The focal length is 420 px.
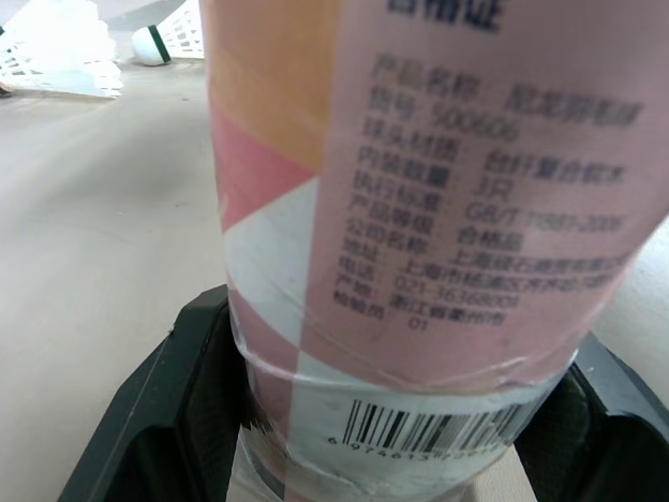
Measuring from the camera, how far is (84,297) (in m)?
0.121

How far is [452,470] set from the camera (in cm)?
6.3

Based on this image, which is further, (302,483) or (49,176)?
(49,176)

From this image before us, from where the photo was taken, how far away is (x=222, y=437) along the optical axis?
7.1 cm

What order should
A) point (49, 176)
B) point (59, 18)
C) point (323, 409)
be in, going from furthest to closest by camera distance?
point (59, 18)
point (49, 176)
point (323, 409)

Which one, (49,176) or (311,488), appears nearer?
(311,488)

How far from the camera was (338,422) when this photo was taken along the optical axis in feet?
0.190

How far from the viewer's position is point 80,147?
20.1 centimetres

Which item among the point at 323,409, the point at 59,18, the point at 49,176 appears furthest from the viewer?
the point at 59,18

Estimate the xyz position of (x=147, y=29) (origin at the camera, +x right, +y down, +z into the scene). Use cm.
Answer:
(-13.8, -16.3, 31.1)

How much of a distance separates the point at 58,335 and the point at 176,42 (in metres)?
0.281

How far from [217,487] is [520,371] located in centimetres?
5.1

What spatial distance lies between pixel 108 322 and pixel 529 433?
0.346 ft

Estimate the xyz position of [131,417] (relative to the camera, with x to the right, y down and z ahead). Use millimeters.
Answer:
(-28, 23, 59)

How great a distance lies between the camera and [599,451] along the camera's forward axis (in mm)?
61

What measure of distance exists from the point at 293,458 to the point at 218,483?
0.045 feet

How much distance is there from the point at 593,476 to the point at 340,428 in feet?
0.129

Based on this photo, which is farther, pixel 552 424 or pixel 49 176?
pixel 49 176

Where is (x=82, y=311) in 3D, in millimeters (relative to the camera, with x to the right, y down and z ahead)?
(-70, 17, 118)

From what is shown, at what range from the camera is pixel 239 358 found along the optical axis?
7.7 cm

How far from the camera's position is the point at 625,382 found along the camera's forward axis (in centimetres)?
6.1

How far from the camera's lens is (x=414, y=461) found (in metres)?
0.061

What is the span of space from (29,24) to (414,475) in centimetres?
30.9
